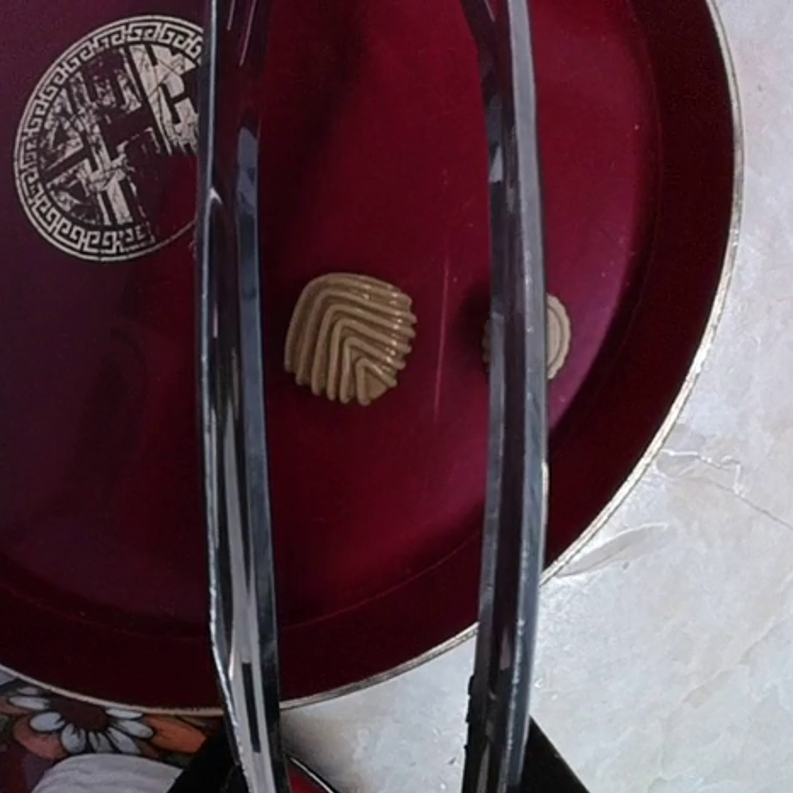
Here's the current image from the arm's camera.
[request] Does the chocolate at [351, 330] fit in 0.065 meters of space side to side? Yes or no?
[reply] Yes
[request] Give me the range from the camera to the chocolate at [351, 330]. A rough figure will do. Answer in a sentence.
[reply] The camera is separated from the chocolate at [351, 330] by 0.13 meters.
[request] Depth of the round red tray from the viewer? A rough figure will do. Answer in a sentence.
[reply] From the lens, the round red tray is about 0.16 meters away.
